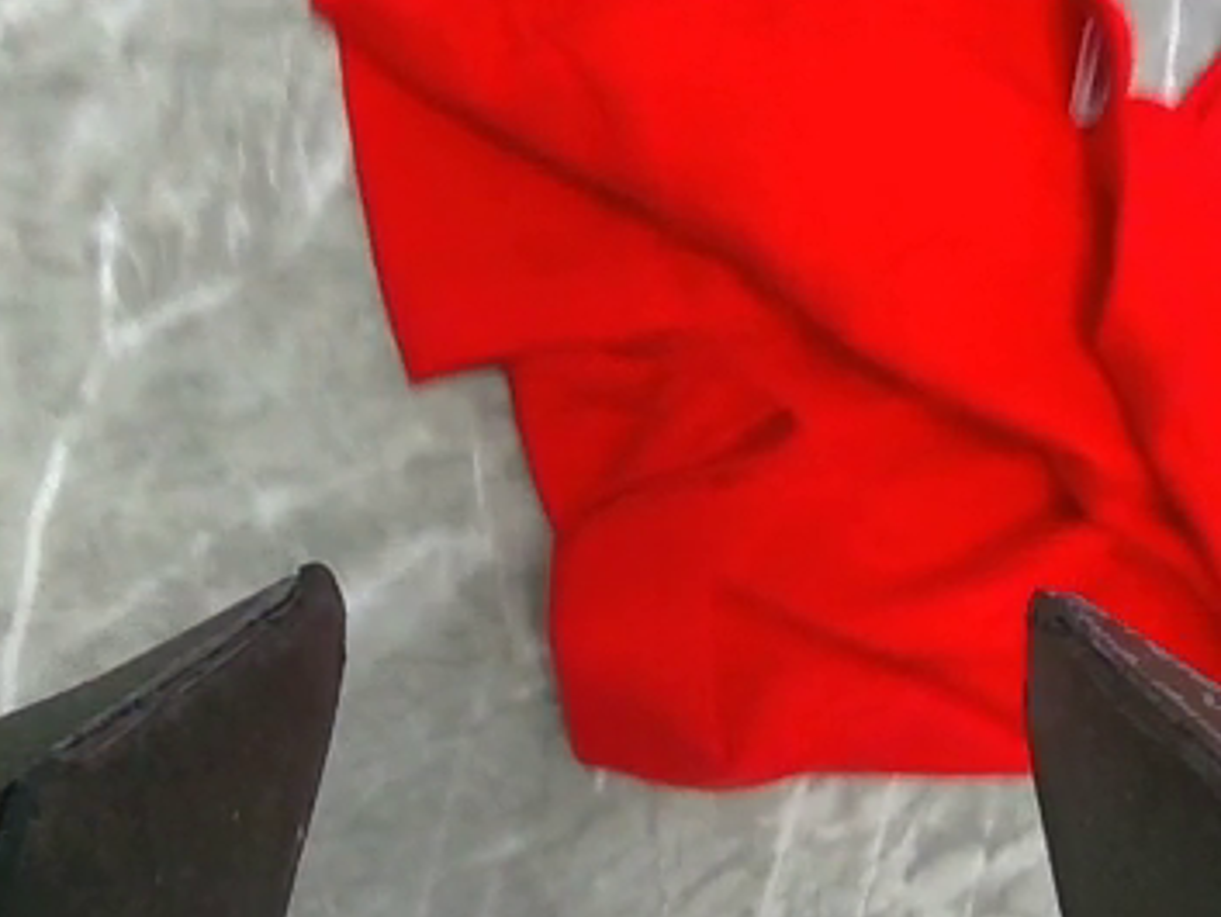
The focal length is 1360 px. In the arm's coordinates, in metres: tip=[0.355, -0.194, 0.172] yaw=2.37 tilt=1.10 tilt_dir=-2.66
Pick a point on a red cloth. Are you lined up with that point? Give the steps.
Red cloth: pixel (880, 351)
Going straight down, the gripper lands at: (314, 618)
Offset right in the picture: about 0.127 m
Offset up in the picture: about 0.066 m
Picture right, in the arm's axes = (cos(yaw), sin(yaw)) = (cos(2.37), sin(2.37)) = (-0.717, 0.697)
Picture up, in the arm's axes = (-sin(yaw), cos(yaw)) = (-0.697, -0.717)
Move = offset right * picture right + offset up * picture up = 0.127 * (-0.717, 0.697) + 0.066 * (-0.697, -0.717) = (-0.137, 0.041) m
Target = tip + move = (0.355, -0.194) + (-0.137, 0.041) = (0.218, -0.153) m
Distance to move = sqrt((-0.137)^2 + 0.041^2) = 0.143 m
Lined up (within 0.02 m)? 0.143 >= 0.02, so no
